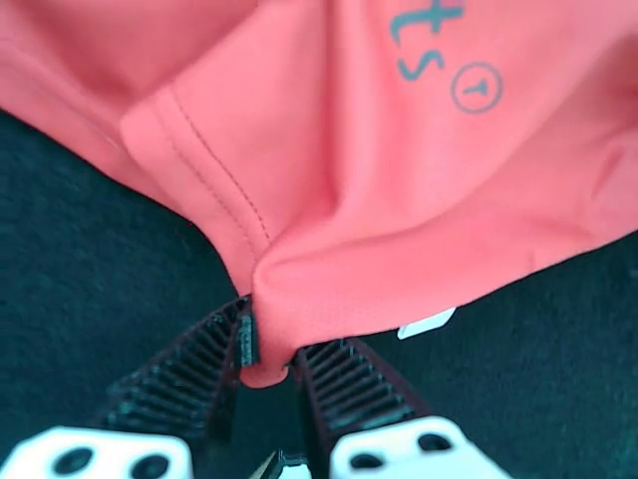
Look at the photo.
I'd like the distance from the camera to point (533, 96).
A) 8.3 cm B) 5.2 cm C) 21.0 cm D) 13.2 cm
D
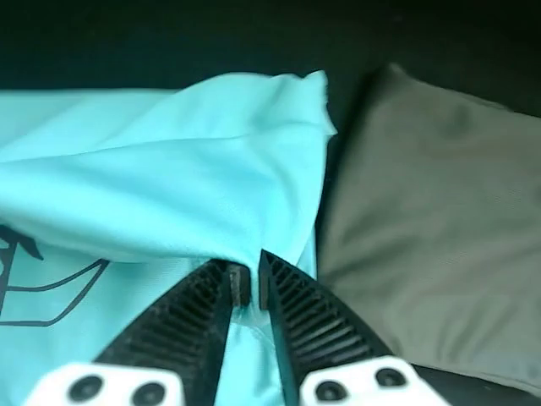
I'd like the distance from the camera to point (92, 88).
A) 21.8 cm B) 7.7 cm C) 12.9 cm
A
